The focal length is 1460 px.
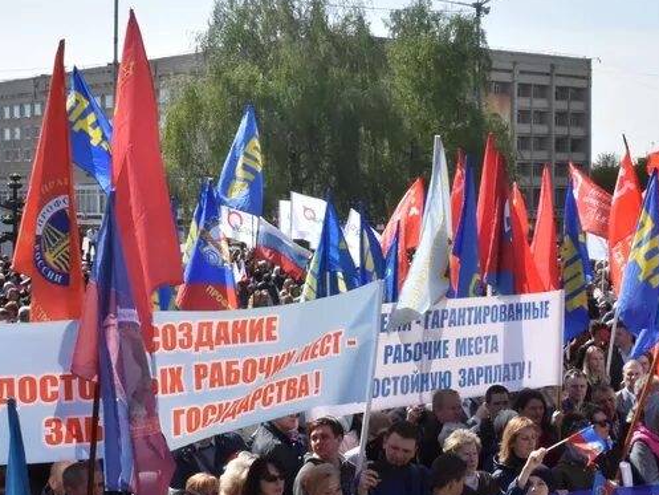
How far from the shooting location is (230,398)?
317 inches

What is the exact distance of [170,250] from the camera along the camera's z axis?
8359 millimetres

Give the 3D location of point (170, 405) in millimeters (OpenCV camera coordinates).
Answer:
(-842, 837, 7774)

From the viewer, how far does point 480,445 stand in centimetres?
922

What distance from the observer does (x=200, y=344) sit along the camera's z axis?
7.91m

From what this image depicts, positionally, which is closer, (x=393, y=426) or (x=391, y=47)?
(x=393, y=426)

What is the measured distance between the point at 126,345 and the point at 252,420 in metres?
1.32

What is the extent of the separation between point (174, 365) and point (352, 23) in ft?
150

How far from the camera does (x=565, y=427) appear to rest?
9.20 meters

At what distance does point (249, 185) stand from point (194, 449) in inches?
253

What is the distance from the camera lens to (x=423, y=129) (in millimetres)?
52514

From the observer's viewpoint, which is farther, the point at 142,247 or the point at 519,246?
the point at 519,246

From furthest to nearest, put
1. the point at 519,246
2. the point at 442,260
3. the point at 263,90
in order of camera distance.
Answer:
the point at 263,90, the point at 519,246, the point at 442,260

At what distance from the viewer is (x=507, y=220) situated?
14.2m

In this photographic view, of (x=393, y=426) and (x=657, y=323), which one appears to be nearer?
(x=393, y=426)

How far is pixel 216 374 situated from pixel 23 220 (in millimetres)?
1787

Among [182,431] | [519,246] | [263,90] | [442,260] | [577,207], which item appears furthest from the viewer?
[263,90]

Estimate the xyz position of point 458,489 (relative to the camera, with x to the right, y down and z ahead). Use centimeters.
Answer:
(68, 128, 774)

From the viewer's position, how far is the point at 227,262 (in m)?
13.4

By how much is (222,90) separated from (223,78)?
0.56 meters

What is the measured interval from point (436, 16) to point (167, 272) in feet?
154

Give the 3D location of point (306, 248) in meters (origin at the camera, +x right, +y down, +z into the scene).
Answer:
(-0.29, 0.02, 18.73)

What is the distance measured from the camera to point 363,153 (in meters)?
50.6
